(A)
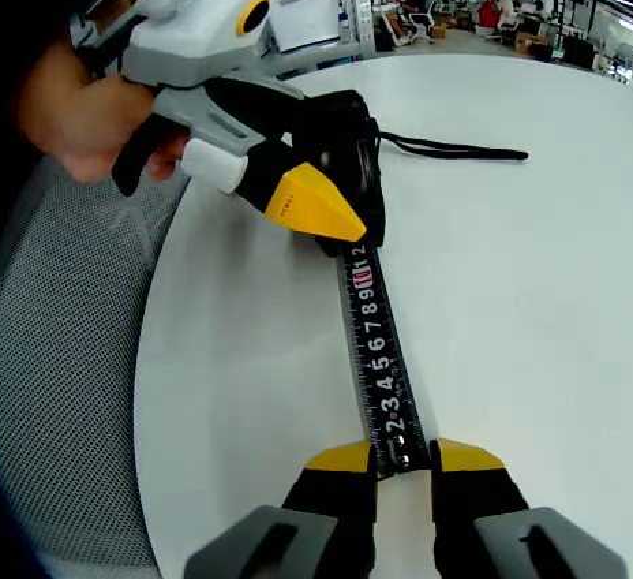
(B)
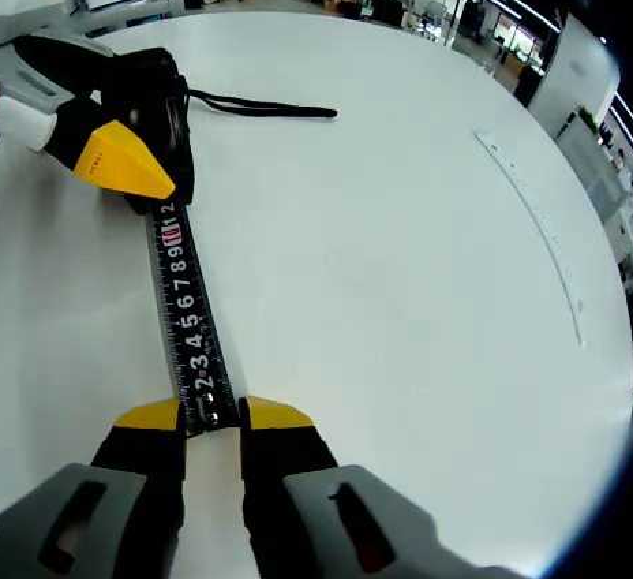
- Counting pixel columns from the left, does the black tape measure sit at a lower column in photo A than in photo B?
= no
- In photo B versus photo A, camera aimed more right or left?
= right
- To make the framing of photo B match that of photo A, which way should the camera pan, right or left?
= left
